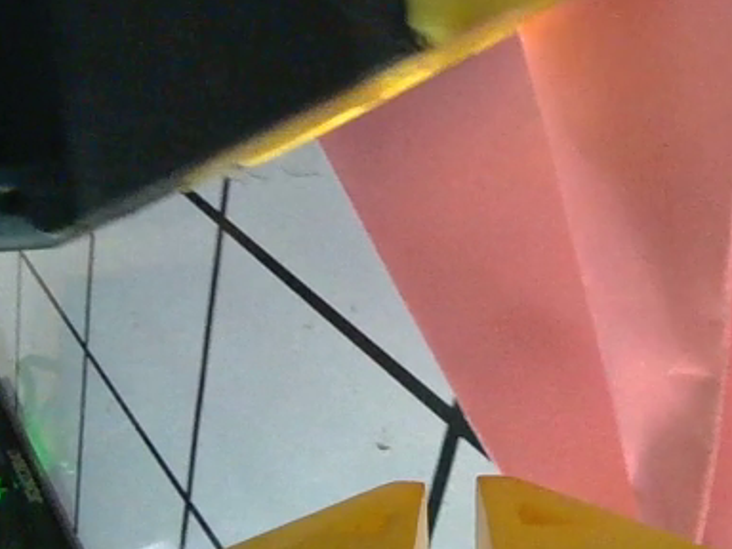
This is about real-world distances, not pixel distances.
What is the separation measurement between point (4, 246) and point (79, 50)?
0.024m

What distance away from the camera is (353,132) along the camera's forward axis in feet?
0.488

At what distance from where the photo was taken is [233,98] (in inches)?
2.60

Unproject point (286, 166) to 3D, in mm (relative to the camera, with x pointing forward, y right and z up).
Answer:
(185, -19, 26)

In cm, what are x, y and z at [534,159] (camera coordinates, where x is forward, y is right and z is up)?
(11.6, 2.6, 1.8)

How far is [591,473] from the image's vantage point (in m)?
0.118

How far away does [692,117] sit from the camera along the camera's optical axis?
3.71 inches

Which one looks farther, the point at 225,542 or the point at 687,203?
the point at 225,542

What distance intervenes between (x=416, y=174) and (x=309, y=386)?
73 mm

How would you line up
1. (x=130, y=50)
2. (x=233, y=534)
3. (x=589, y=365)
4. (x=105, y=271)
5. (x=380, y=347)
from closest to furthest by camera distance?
(x=130, y=50) → (x=589, y=365) → (x=380, y=347) → (x=233, y=534) → (x=105, y=271)

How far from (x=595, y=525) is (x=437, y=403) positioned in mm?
76

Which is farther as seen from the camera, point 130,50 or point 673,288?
point 673,288

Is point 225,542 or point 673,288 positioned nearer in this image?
point 673,288

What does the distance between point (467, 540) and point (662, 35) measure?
0.101m

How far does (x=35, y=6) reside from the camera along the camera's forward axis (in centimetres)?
6.9

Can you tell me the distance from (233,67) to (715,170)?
0.208 ft

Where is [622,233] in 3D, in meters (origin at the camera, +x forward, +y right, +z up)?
(0.106, 0.037, 0.006)

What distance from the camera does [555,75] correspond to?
0.355 feet

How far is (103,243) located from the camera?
0.296 meters

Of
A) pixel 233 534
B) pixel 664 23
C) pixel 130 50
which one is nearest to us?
pixel 130 50

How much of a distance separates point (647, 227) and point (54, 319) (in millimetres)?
317

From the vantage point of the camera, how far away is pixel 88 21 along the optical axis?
0.066 meters

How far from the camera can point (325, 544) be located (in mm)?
75
